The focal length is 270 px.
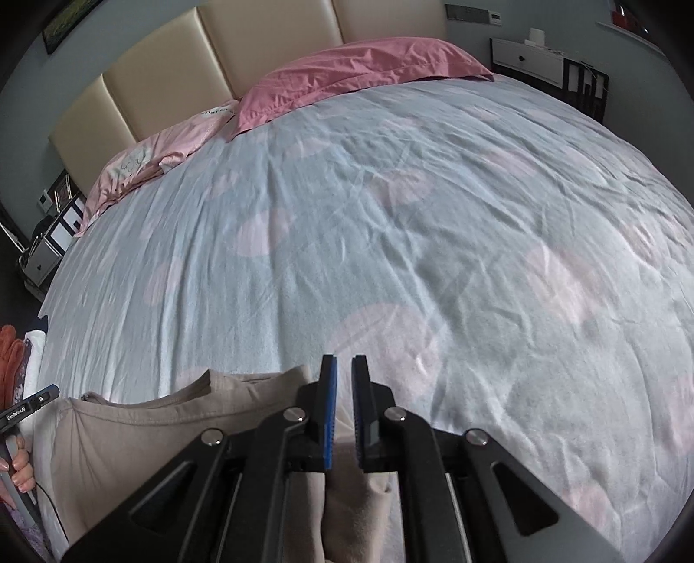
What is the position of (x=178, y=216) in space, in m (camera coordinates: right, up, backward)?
(-0.265, 0.122, -0.357)

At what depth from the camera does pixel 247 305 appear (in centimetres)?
21.4

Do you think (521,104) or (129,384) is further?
(521,104)

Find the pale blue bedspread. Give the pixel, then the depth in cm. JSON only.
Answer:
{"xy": [390, 225], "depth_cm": 22.6}

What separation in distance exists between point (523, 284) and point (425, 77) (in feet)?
2.243

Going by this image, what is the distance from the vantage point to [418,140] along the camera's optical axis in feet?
1.004

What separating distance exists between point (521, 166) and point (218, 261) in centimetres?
36.1

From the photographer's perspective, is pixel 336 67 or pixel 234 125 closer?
pixel 336 67

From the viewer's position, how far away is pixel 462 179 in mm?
241

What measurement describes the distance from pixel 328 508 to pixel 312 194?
285mm

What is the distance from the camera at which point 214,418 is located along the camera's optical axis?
5.76 inches

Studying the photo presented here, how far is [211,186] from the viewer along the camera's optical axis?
383mm

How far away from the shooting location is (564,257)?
161mm

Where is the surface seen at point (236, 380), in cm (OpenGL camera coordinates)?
(-7.0, -5.8, -15.8)

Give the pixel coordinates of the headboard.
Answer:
(173,65)

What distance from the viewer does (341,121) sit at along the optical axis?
0.406 metres

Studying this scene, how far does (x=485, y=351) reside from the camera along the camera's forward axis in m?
0.144

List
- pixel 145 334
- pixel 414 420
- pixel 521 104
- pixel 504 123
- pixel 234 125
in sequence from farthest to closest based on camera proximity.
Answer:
1. pixel 234 125
2. pixel 521 104
3. pixel 504 123
4. pixel 145 334
5. pixel 414 420
